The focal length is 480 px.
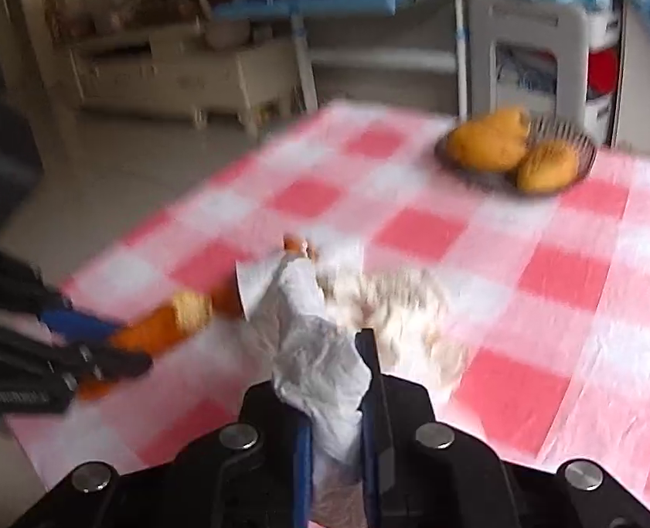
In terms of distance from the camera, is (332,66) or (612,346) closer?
(612,346)

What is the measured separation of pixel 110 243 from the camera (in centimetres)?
117.7

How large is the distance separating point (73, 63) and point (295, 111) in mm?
1364

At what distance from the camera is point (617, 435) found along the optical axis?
0.18 m

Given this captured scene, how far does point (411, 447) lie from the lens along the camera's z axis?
81 mm

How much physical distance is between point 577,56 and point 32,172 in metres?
1.06

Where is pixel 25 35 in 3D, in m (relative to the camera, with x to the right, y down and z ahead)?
(-2.486, -1.809, 3.003)

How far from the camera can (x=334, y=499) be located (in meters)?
0.10

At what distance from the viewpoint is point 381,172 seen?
39.9 centimetres

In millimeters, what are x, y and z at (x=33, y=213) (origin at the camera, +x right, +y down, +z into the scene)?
(-1019, -158, 1435)

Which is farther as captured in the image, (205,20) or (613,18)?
(205,20)

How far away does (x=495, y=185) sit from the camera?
34.8 cm

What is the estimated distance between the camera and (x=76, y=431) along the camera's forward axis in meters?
0.22

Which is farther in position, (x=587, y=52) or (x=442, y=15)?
(x=442, y=15)

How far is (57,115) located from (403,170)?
2.81 m

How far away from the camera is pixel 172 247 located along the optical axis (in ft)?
1.15

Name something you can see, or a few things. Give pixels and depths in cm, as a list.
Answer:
- white tissue (321,368): 9.5 cm

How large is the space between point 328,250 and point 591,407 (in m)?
0.20
